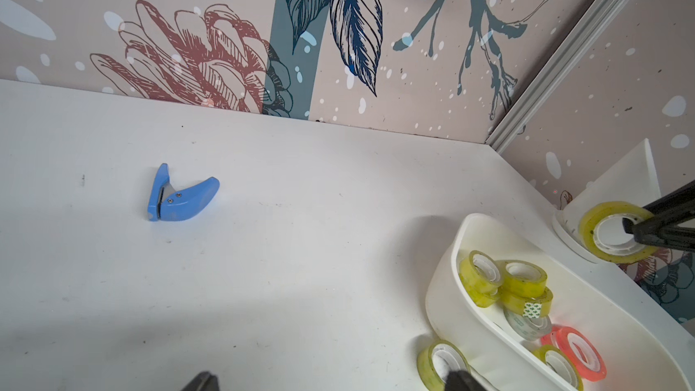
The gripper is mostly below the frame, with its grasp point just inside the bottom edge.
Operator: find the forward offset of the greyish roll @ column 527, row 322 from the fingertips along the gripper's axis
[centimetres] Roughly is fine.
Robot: Something like 17 cm.
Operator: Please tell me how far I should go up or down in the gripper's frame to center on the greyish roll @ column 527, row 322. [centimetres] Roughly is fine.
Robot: Shift 15 cm down.
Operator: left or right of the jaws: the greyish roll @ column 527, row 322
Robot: Should be right.
